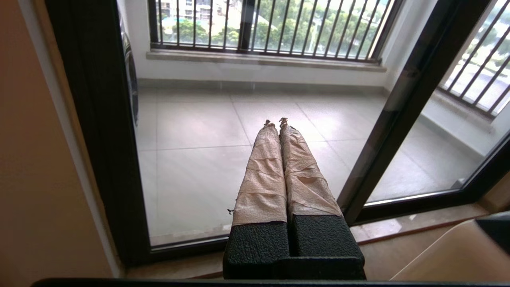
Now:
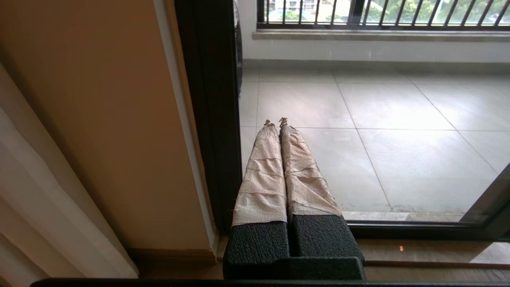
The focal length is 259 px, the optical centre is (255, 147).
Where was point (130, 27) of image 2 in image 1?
[10, 85]
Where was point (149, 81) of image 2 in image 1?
[35, 134]
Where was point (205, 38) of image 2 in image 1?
[98, 88]
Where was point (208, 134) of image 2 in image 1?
[105, 173]
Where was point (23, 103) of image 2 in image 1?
out of view
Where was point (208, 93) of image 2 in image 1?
[103, 136]
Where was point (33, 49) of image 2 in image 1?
out of view
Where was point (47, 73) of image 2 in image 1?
out of view
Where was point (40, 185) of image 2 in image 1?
out of view
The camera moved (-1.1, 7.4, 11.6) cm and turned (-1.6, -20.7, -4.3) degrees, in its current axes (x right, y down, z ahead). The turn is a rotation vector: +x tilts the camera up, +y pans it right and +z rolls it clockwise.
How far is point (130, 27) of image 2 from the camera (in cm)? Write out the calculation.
Match in image 1: (10, 85)
Lens distortion: small
With the camera's turn undone = (10, 85) rotated by (1.6, 20.7, 4.3) degrees = (150, 80)
Parallax in y = 80 - 27 = 53 px
Pixels from centre = 80 - 147 = -67 px
Depth = (focal length · move down - pixels from centre · move ahead) / parallax = (259 · 7.4 - (-67) · 11.6) / 53 = (1916.6 - (-777.2)) / 53 = 2693.8 / 53 = 50.8 cm
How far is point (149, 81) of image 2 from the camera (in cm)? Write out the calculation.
Match in image 1: (35, 134)
Lens distortion: small
With the camera's turn undone = (35, 134) rotated by (1.6, 20.7, 4.3) degrees = (164, 120)
Parallax in y = 120 - 81 = 39 px
Pixels from centre = 120 - 147 = -27 px
Depth = (focal length · move down - pixels from centre · move ahead) / parallax = (259 · 7.4 - (-27) · 11.6) / 39 = (1916.6 - (-313.2)) / 39 = 2229.8 / 39 = 57.2 cm
